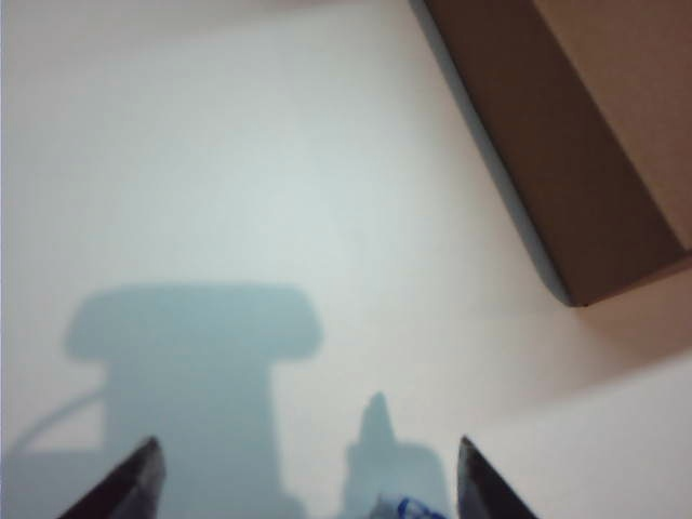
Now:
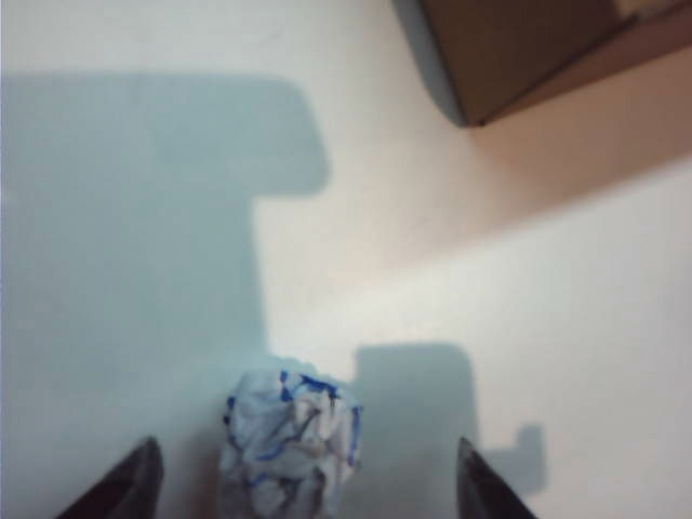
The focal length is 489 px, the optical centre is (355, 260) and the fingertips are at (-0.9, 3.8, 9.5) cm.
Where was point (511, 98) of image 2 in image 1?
[614, 286]
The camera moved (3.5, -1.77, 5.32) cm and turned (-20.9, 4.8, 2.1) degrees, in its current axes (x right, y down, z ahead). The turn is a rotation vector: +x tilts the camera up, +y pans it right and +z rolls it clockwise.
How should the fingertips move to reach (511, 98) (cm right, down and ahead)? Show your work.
Same point in image 1: (614, 286)
Lens distortion: small
Corrected for the turn = (614, 286) rotated by (20.9, -4.8, -2.1) degrees = (572, 96)
Shift in x = 572 - 511 = 61 px
Pixels from centre = 572 - 355 = 217 px
Depth = (focal length * move right - pixels from centre * move ahead) / shift = (489 * 3.5 - 217 * 5.32) / 61 = (1711.5 - 1154.44) / 61 = 557.06 / 61 = 9.1 cm
Right of the camera = (x - centre x) * depth / focal length = (511 - 355) * 9.1 / 489 = 2.9 cm
Down from the camera = (y - centre y) * depth / focal length = (98 - 260) * 9.1 / 489 = -3.0 cm
From the fingertips = (right, down, depth) - fingertips = (2.9, -3.0, 9.1) - (-0.9, 3.8, 9.5) = (3.8, -6.8, -0.4) cm
Between the fingers? no
